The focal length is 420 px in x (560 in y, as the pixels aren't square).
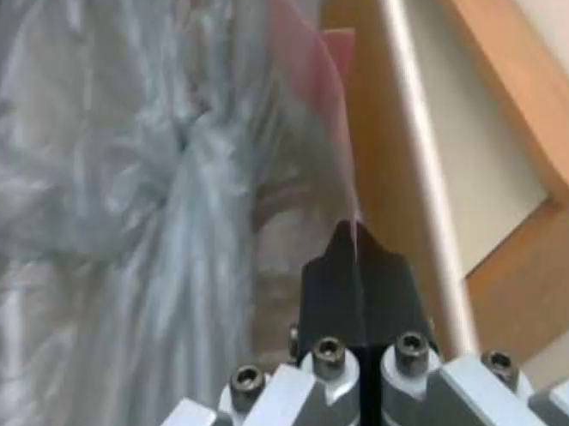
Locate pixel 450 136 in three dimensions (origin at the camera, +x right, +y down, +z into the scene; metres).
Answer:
(0.153, -0.053, 0.371)

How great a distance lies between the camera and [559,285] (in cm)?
40.7

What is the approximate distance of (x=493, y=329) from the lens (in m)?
0.433

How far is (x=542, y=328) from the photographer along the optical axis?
503 mm

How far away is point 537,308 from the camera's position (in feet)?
1.426

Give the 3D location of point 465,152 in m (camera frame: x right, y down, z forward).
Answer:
(0.161, -0.041, 0.358)

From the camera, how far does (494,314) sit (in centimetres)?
39.9

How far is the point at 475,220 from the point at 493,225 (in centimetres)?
1.6

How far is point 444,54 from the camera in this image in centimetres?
38.0

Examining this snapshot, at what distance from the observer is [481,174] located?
0.344m

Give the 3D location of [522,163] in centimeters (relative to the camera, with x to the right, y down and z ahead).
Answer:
(18.7, -3.0, 31.2)

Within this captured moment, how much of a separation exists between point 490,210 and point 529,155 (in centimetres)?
5.1

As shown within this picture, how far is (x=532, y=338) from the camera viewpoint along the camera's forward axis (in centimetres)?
52.0

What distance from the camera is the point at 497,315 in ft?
1.327

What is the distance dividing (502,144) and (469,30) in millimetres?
80
